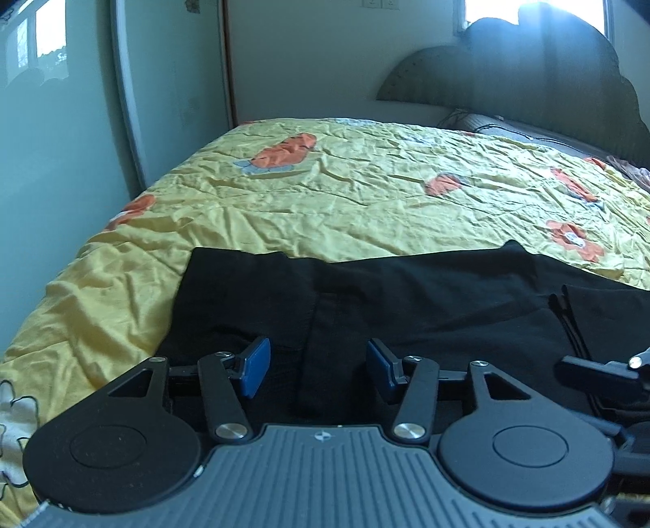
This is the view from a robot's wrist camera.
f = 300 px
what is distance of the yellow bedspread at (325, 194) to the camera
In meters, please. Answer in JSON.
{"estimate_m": 0.356}
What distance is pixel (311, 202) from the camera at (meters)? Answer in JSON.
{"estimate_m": 0.337}
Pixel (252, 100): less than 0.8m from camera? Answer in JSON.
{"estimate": false}
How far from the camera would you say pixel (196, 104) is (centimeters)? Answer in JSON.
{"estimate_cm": 104.5}
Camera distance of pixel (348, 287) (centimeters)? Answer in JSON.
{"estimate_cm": 20.4}
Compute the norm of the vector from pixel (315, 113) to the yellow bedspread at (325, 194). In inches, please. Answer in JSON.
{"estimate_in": 48.4}
